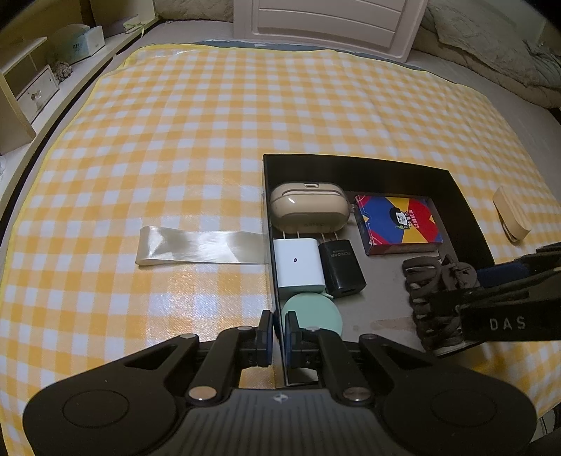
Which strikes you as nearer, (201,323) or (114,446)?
(114,446)

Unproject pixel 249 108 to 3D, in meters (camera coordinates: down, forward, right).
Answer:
(-0.214, 0.338, -0.043)

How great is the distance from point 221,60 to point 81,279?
46.7 cm

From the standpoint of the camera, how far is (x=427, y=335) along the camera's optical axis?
19.7 cm

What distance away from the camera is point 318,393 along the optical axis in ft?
0.199

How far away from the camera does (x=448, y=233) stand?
0.784ft

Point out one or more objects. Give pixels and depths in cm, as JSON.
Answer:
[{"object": "checked cloth", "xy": [210, 122], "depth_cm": 31.3}]

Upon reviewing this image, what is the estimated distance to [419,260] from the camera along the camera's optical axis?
0.219 m

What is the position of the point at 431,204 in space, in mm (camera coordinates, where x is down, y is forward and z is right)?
(-58, 261, 175)

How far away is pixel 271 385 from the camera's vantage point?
0.592ft

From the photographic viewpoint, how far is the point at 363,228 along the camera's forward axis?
0.245 meters

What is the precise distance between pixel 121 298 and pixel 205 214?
0.370ft

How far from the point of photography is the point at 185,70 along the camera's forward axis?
0.374 m

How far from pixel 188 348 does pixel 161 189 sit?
8.61 inches

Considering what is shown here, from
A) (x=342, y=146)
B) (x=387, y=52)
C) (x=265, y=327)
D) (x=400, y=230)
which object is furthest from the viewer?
(x=387, y=52)

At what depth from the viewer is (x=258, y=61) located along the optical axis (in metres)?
0.415

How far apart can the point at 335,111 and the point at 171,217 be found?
29.4cm

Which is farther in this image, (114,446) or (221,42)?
(221,42)
